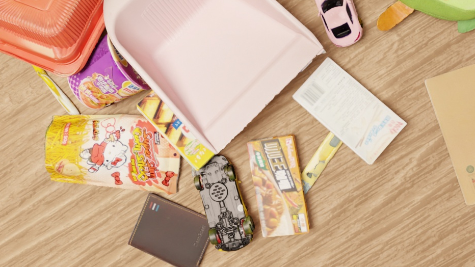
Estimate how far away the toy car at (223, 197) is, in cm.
74.0
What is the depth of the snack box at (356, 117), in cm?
71.9
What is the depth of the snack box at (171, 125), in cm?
73.3
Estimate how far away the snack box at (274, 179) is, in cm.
73.7
